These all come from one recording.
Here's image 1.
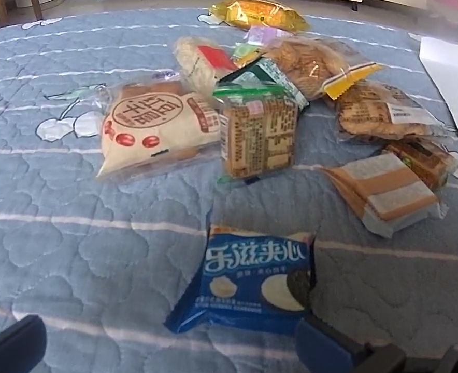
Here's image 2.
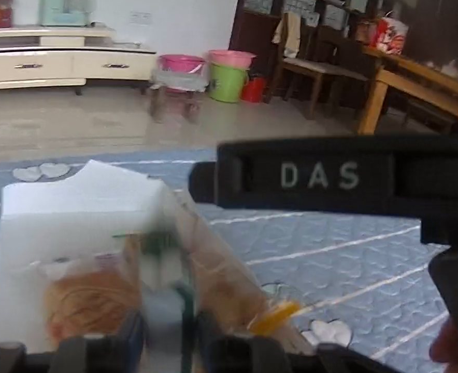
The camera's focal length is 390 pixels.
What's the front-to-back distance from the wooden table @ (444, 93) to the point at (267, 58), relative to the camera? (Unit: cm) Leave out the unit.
121.7
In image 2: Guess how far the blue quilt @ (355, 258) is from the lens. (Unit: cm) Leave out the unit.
38.8
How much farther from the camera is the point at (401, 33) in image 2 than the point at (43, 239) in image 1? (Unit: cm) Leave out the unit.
198.9
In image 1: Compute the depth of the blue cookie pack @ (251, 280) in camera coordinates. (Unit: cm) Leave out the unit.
16.6
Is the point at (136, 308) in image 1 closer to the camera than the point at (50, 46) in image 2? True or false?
true
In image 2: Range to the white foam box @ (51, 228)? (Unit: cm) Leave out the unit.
30.8
